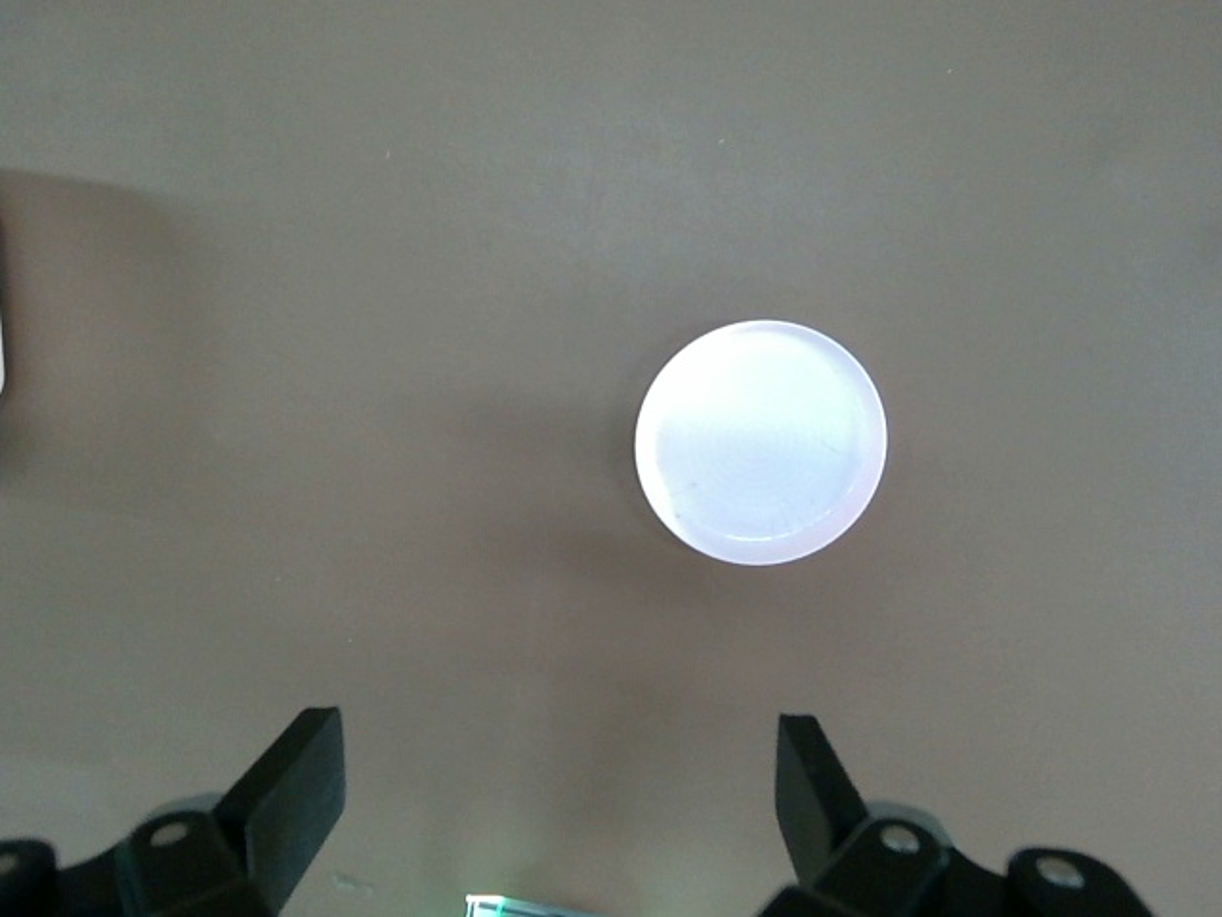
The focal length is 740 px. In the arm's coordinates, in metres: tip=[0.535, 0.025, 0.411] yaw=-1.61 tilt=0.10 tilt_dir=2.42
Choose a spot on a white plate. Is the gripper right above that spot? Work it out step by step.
White plate: at (760, 425)
Where the gripper would land: (631, 433)
Error right in the picture ~ 0.098 m
Error up in the picture ~ 0.007 m
Picture right, in the arm's axes = (cos(yaw), sin(yaw)) = (cos(-1.61), sin(-1.61)) = (-0.039, -0.999)
Picture up, in the arm's axes = (-sin(yaw), cos(yaw)) = (0.999, -0.039)
Move = error right * picture right + error up * picture up = 0.098 * (-0.039, -0.999) + 0.007 * (0.999, -0.039) = (0.003, -0.098) m
Goal = tip + move = (0.535, 0.025) + (0.003, -0.098) = (0.538, -0.073) m
Distance to move = sqrt(0.003**2 + (-0.098)**2) = 0.098 m
Lined up (within 0.02 m)? 0.098 >= 0.02, so no
